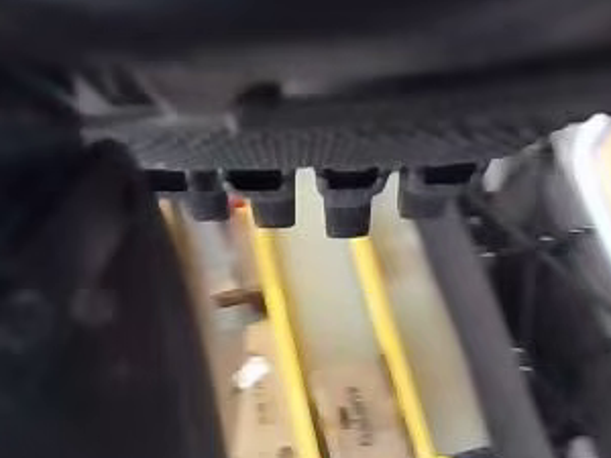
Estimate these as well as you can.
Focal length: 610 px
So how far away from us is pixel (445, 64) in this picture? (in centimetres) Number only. 5.9
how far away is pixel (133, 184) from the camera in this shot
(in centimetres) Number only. 6.3
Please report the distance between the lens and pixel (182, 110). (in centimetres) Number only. 6.1
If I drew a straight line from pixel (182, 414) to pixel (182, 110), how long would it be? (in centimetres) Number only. 3.4
